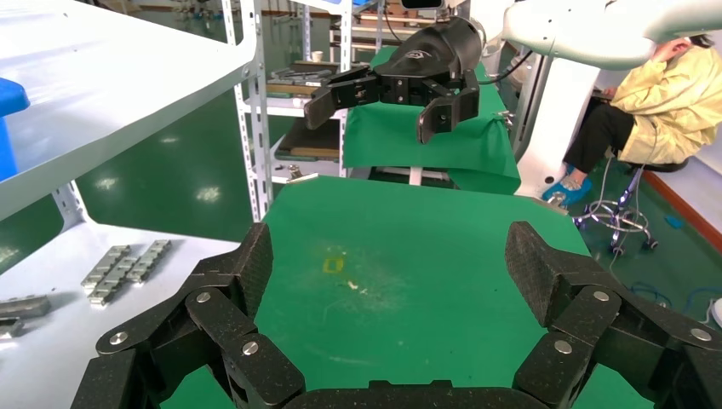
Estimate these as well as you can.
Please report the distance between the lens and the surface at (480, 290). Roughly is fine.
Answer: 0.6 meters
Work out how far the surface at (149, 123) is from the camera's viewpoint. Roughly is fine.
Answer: 0.4 meters
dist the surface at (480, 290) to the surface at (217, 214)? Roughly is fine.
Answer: 2.0 meters
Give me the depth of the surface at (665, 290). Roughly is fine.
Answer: 2.1 meters
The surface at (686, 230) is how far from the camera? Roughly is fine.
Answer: 2.6 meters
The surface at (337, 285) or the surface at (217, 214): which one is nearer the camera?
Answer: the surface at (337, 285)
